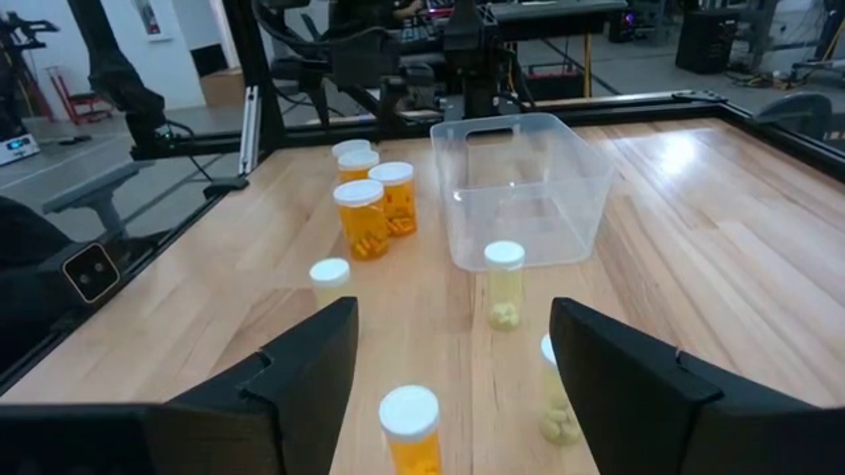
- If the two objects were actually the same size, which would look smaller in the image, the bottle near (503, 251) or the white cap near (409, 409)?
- the bottle
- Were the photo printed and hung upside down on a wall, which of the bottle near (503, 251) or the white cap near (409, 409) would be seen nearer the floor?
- the bottle
